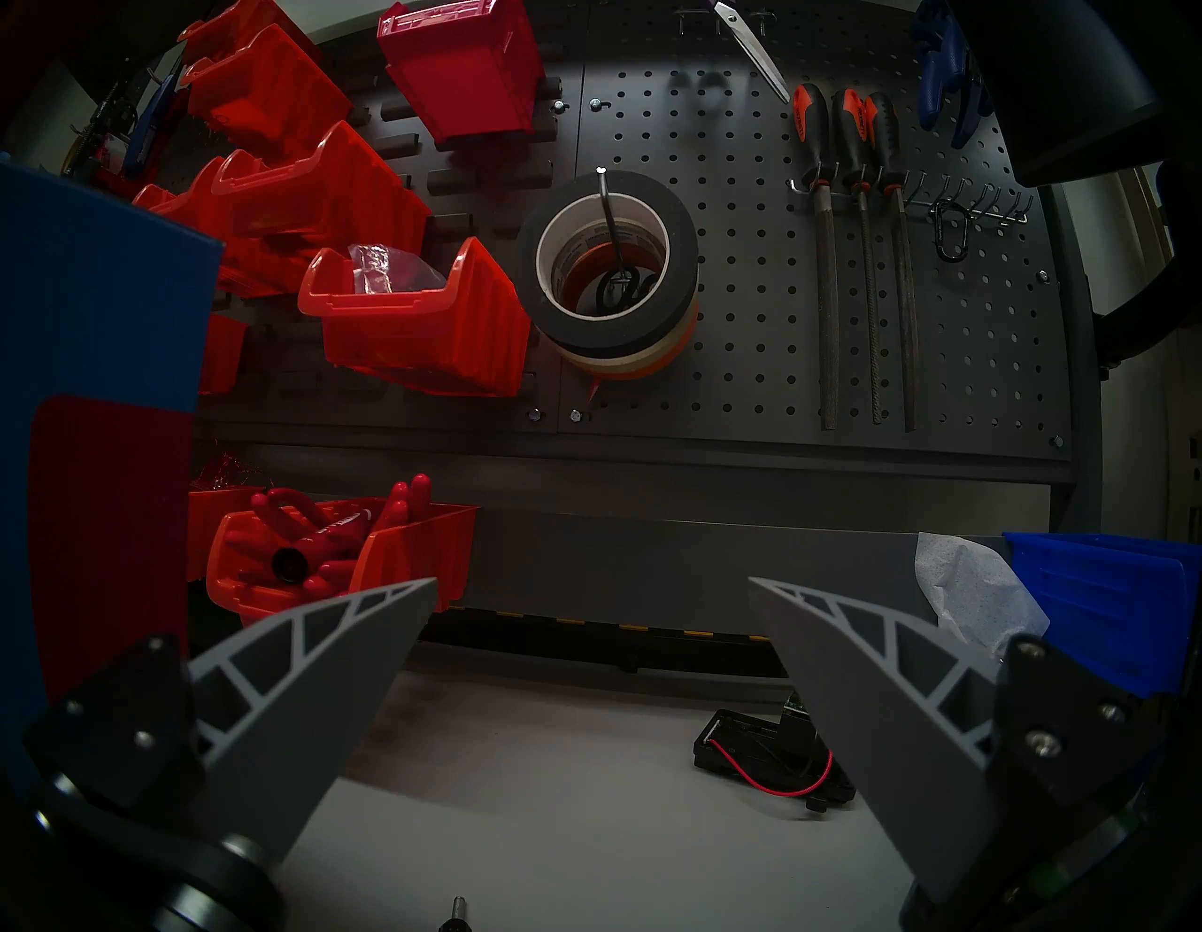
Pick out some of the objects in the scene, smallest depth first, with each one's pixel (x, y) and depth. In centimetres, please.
black tape roll: [638, 329]; 25.5 cm
red plastic bin: [468, 336]; 26.8 cm
black device with red wire: [762, 754]; 26.9 cm
clear plastic bag: [378, 268]; 28.2 cm
white paper towel: [974, 594]; 28.6 cm
red plastic bin: [343, 194]; 28.9 cm
red plastic bin: [439, 546]; 29.6 cm
red plastic bin: [466, 67]; 31.7 cm
red plastic bin: [270, 98]; 32.8 cm
red plastic bin: [207, 509]; 33.2 cm
red plastic bin: [249, 267]; 35.8 cm

